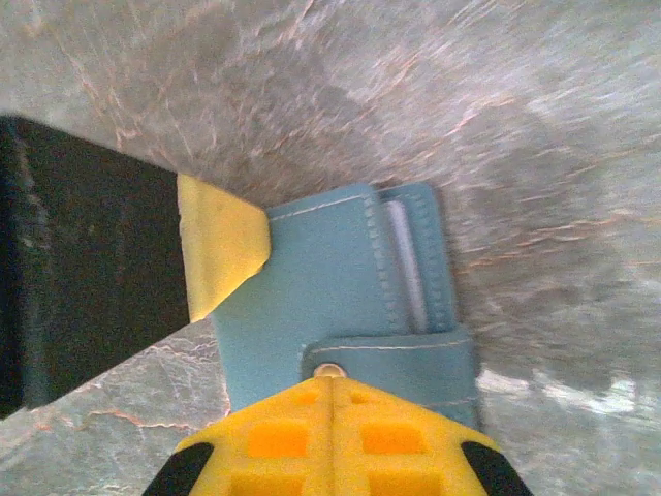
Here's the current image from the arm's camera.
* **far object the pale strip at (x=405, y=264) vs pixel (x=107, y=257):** the pale strip at (x=405, y=264)
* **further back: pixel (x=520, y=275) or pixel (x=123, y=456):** pixel (x=123, y=456)
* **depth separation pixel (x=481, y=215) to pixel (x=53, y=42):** 6 cm
